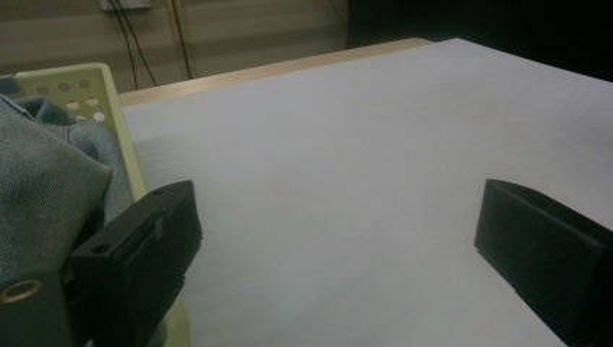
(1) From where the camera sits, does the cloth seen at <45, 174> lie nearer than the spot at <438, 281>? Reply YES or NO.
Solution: YES
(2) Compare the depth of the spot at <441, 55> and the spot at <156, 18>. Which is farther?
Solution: the spot at <156, 18>
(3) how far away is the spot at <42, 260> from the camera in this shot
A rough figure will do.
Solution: 6 inches
